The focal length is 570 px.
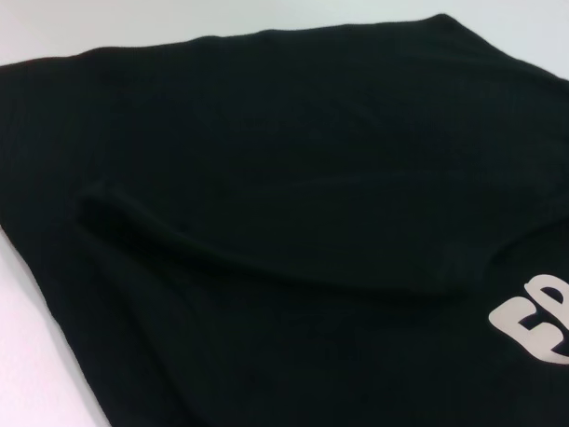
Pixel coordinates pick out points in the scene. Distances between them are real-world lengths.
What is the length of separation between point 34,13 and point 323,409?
410mm

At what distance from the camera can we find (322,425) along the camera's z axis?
0.229 metres

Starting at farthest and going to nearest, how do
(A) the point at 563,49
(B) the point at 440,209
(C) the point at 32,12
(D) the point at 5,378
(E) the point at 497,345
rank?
(A) the point at 563,49 > (C) the point at 32,12 > (B) the point at 440,209 > (E) the point at 497,345 > (D) the point at 5,378

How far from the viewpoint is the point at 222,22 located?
531 mm

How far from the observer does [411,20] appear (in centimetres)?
61.0

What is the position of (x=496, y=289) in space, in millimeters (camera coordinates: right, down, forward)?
(116, 42, 312)

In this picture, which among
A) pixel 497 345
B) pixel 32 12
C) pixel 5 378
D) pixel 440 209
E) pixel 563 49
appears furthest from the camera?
pixel 563 49

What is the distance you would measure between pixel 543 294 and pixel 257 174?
6.99 inches

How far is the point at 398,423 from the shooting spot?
0.772 ft

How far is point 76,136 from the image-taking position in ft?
1.139

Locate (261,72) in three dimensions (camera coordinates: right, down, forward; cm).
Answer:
(-1.9, -11.4, 46.0)

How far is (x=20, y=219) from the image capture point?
28.7 centimetres

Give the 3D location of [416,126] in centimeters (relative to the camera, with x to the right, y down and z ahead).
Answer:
(10.2, -6.7, 44.1)

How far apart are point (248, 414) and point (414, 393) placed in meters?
0.075

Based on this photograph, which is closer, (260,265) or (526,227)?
(260,265)

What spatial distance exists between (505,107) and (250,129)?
0.234 meters

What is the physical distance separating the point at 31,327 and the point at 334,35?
1.328 ft

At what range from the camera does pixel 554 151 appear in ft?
1.457

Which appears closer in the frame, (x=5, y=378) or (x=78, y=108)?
(x=5, y=378)

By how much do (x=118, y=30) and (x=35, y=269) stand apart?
279 millimetres

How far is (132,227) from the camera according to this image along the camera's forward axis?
0.943 feet

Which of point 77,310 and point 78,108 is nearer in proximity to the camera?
point 77,310

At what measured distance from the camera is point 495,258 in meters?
0.332
